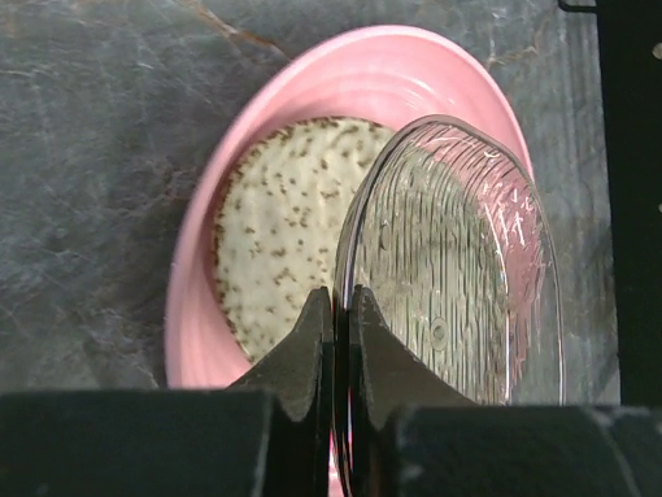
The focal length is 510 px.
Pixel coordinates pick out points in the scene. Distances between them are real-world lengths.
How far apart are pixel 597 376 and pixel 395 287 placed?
338 mm

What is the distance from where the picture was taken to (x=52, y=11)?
13.1 centimetres

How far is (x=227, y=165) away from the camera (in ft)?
0.475

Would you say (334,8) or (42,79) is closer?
(42,79)

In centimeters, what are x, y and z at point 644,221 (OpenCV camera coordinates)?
(20.2, -1.8, 31.8)

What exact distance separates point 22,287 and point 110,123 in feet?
0.164

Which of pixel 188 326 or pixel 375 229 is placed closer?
pixel 188 326

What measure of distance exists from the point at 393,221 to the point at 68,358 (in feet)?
0.352

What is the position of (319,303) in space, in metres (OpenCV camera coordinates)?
(-0.003, 0.013, 0.127)

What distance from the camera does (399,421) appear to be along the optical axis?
34 mm

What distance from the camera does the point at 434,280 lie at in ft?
0.618

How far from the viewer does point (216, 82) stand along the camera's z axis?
0.534 feet

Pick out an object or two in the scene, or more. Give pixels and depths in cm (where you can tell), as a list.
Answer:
- clear glass plate (460, 274)
- large pink plate (382, 53): 17.7 cm
- speckled plate (278, 222): 17.2 cm

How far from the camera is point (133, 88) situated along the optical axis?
147 millimetres

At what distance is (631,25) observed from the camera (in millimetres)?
275

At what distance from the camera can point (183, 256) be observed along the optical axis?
0.135m

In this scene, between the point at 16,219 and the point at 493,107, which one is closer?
the point at 16,219

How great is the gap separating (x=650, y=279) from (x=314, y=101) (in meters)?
0.285
